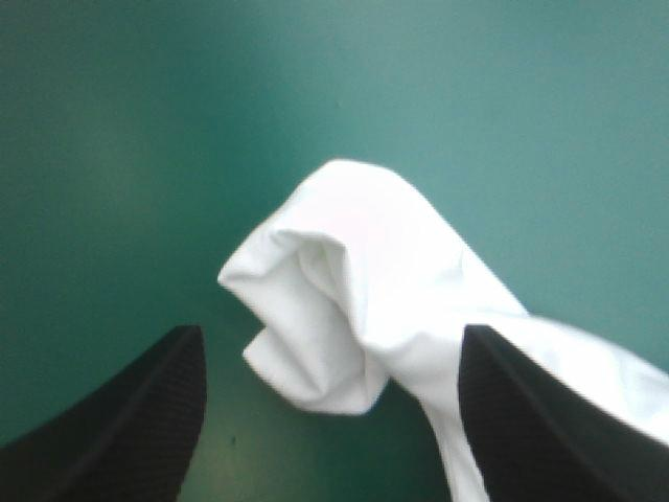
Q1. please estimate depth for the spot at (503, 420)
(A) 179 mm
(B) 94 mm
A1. B

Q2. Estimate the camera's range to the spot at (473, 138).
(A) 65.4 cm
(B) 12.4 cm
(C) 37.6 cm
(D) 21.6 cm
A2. D

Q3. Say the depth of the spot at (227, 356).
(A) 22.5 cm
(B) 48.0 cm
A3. A

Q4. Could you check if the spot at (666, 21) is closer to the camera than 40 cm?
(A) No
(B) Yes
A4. B

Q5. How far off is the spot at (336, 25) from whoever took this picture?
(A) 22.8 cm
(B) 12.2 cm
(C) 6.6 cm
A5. A

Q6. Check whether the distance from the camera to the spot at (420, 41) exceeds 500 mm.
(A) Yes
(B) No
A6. B

